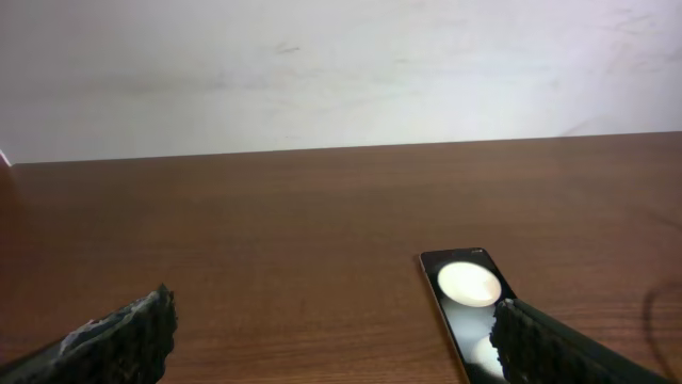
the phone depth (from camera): 32 cm.
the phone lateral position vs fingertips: 12 cm right.
